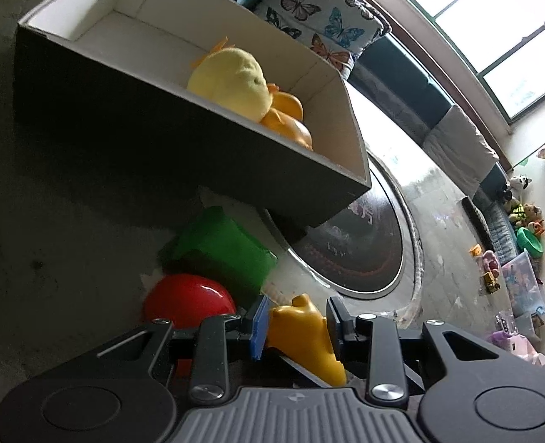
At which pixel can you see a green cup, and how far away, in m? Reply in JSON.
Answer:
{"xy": [224, 248], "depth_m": 0.180}

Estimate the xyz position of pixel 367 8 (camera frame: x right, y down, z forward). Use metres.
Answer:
(0.487, -1.164, 1.339)

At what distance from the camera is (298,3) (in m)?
1.29

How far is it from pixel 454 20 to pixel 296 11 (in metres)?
1.70

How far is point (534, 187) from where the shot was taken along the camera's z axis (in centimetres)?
194.1

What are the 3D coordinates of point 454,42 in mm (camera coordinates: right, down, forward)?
(1561, -1610, 2059)

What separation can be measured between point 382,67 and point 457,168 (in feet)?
2.89

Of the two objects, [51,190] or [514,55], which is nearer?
[51,190]

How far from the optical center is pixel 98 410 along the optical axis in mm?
53

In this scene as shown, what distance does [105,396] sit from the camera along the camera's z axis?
2.24 inches

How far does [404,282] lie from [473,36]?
9.376ft

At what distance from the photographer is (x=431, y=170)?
627 millimetres

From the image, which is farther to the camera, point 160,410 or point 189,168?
point 189,168

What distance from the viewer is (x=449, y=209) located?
576mm

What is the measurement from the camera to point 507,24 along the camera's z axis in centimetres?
173.6

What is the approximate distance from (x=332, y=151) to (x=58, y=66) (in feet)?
0.81

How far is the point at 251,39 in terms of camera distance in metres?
0.31
